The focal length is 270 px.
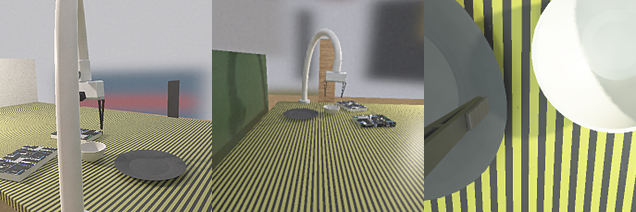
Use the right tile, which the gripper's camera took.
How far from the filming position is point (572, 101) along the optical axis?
20.4 cm

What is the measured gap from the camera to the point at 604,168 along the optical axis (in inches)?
10.14

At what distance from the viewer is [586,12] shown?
19.3cm

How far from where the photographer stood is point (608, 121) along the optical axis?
195 millimetres

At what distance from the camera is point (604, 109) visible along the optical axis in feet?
0.67

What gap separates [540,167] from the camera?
0.917 ft

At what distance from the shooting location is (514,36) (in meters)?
0.23
